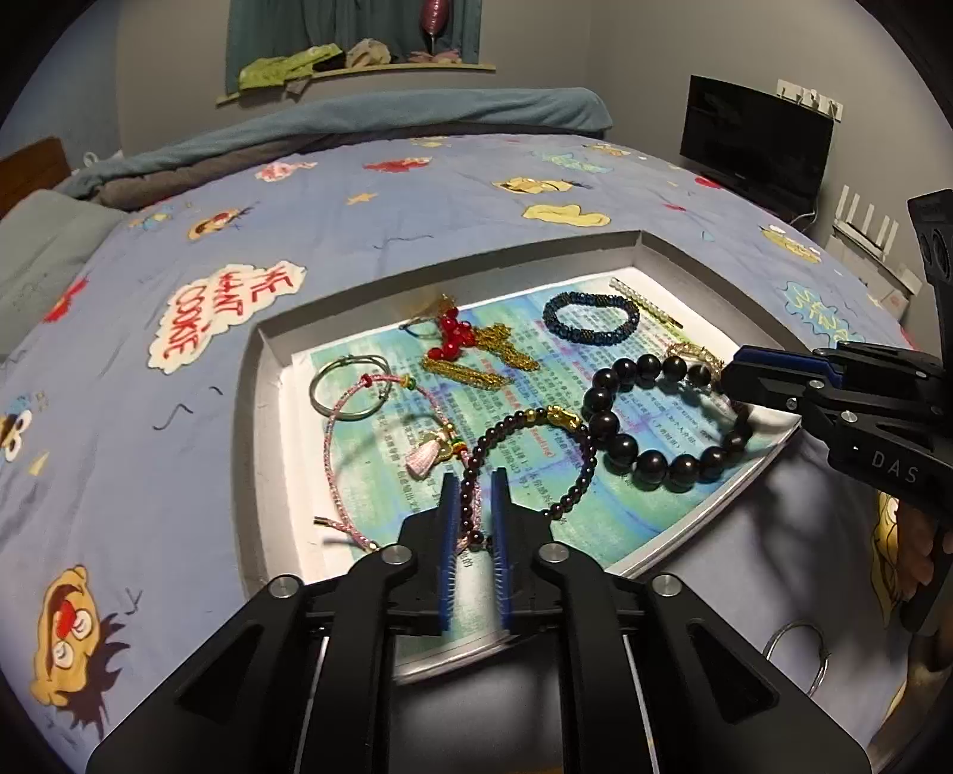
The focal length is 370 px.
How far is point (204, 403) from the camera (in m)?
0.176
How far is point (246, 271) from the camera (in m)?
0.292
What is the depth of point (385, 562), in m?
0.075
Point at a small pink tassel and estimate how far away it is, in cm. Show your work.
Location: (422, 458)
Edges: (410, 473), (435, 439)
Size in pixels = sqrt((435 - 410)^2 + (473 - 439)^2) = 42 px
True size: about 1.8 cm
Distance = focal length * true size / size in pixels = 370 * 1.8 / 42 = 15.9 cm
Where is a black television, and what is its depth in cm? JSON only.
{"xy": [736, 143], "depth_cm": 95.2}
